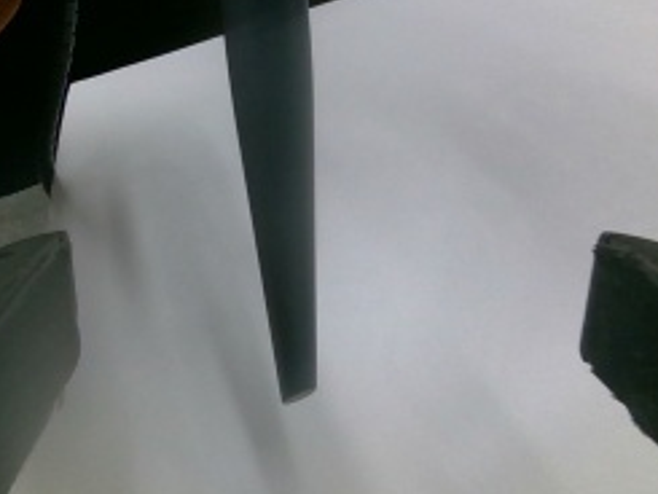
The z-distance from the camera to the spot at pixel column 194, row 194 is 31 centimetres.
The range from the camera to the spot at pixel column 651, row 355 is 9 centimetres.
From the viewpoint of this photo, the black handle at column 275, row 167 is 11 centimetres away.
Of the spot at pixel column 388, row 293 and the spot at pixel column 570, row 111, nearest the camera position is the spot at pixel column 388, row 293.
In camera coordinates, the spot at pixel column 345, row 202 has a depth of 28 centimetres.
